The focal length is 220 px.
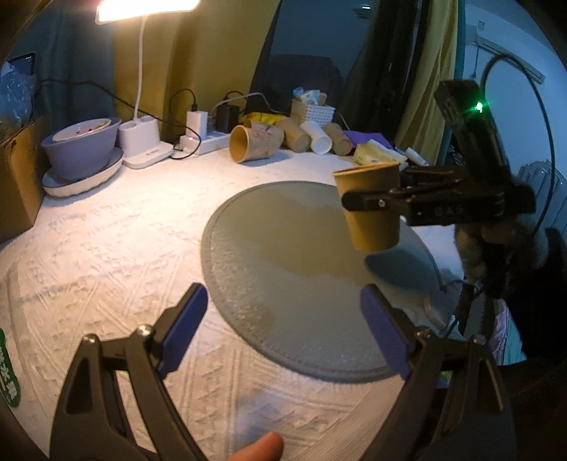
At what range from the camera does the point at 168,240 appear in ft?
0.682

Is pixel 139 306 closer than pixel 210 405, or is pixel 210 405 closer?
pixel 210 405

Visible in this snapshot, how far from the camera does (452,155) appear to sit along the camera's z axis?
4.086ft

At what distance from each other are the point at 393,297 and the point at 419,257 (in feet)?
0.343

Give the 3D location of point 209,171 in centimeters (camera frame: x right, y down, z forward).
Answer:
(-12.4, -9.9, 34.8)

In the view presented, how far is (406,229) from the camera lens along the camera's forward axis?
0.314 m

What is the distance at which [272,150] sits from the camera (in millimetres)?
413

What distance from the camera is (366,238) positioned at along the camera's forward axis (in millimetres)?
192

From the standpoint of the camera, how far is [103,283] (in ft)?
0.474

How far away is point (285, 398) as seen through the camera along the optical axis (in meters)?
0.116

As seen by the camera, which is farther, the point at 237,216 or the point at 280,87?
the point at 280,87

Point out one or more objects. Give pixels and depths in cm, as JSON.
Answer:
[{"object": "mat", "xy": [284, 266], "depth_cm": 21.3}]

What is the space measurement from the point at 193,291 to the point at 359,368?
137mm

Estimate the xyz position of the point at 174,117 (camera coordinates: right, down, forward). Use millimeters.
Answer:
(-235, -245, 387)

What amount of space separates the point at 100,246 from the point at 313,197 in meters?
0.301

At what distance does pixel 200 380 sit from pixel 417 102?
1315 millimetres

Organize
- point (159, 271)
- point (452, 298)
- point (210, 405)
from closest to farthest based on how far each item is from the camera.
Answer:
point (210, 405) → point (159, 271) → point (452, 298)

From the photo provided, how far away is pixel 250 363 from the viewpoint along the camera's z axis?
13.3cm
